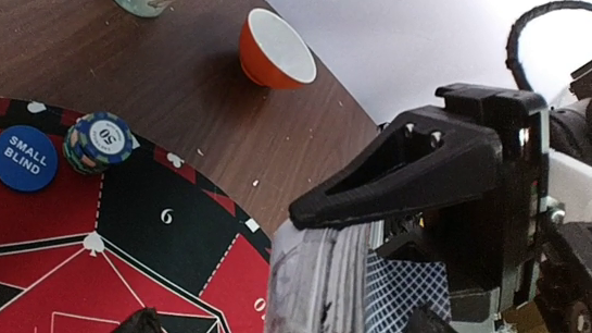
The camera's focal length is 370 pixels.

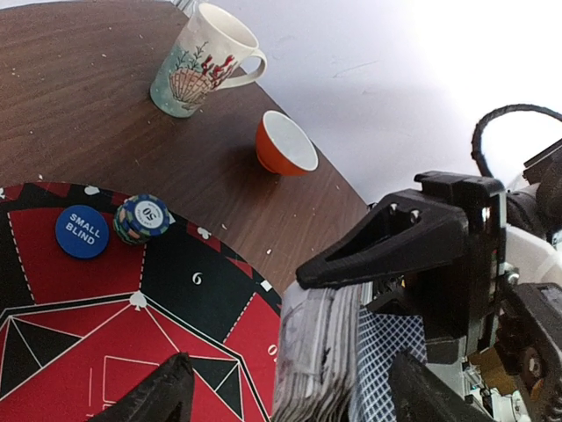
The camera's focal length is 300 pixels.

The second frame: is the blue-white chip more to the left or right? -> left
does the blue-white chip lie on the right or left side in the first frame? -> left
